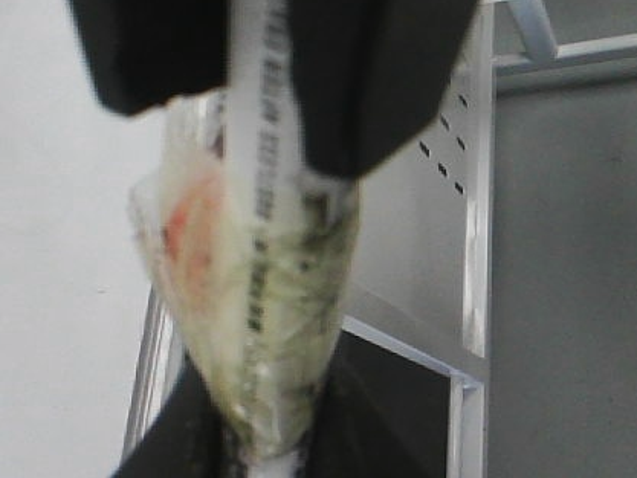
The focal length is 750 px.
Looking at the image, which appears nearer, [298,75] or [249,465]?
[298,75]

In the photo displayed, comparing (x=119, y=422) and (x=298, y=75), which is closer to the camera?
(x=298, y=75)

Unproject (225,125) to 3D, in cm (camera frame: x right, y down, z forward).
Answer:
(-1.0, -1.2, 7.6)

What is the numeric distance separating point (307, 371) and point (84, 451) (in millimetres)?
146

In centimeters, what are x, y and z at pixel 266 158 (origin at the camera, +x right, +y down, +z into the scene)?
(-0.5, -0.8, 7.5)

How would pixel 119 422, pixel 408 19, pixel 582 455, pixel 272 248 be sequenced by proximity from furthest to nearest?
pixel 582 455 > pixel 119 422 > pixel 272 248 > pixel 408 19

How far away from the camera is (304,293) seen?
87 mm

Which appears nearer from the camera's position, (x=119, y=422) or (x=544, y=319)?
(x=119, y=422)

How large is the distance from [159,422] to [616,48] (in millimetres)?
989

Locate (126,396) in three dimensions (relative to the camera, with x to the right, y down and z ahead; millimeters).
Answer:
(-60, 49, 233)

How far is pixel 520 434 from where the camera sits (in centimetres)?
91.2

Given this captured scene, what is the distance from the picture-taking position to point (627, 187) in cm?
94.9

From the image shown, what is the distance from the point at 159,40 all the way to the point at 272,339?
0.040 metres

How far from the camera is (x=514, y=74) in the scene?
1022mm

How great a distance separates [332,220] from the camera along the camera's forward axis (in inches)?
3.23

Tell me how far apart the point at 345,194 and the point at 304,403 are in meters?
0.031

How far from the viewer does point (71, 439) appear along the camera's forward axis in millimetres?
216

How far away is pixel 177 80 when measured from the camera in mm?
68

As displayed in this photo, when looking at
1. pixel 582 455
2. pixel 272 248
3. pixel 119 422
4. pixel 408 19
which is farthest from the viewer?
pixel 582 455

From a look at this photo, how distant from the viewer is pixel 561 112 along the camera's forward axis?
3.300 feet

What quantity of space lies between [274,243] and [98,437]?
16.4cm

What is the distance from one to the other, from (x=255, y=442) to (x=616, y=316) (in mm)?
892

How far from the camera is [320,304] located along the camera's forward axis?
0.295 feet
